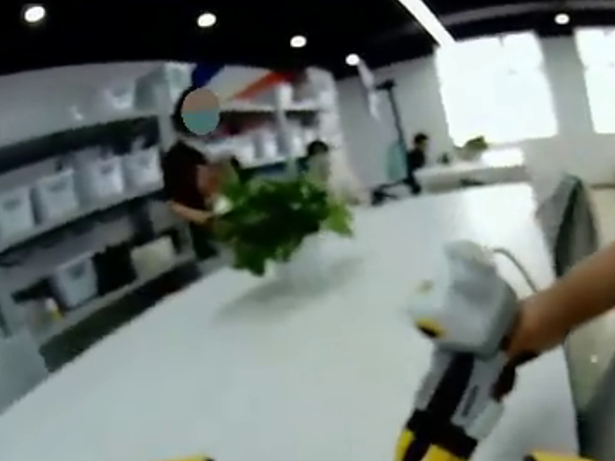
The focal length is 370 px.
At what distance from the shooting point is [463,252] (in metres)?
0.241

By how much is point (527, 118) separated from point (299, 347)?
15.924ft

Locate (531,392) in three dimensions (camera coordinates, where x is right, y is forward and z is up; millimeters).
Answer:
(251, 328, -178)

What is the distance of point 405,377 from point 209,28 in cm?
392.8

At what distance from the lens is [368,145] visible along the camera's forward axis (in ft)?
16.689

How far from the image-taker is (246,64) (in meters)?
3.857

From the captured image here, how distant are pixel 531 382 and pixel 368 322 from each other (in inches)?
12.95

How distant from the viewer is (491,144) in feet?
14.546

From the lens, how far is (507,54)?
13.356 feet

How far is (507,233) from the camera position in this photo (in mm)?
908

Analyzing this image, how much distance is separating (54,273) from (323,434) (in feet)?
7.119

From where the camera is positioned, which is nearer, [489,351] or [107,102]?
[489,351]

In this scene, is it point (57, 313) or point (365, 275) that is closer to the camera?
point (365, 275)

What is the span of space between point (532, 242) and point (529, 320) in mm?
653

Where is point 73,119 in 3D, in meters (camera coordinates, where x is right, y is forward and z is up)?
(-1.435, 1.843, 0.721)

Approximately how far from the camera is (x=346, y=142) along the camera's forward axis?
5.251 metres

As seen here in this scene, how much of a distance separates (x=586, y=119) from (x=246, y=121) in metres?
4.195

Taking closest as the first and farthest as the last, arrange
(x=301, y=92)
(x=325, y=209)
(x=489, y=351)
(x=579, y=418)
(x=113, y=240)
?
(x=489, y=351), (x=579, y=418), (x=325, y=209), (x=113, y=240), (x=301, y=92)

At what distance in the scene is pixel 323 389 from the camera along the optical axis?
471 mm

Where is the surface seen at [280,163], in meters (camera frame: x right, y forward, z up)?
(-0.276, 3.643, 0.677)

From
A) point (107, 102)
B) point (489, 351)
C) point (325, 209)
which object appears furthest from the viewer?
point (107, 102)

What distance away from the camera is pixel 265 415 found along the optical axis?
17.62 inches

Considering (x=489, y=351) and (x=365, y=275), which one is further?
(x=365, y=275)
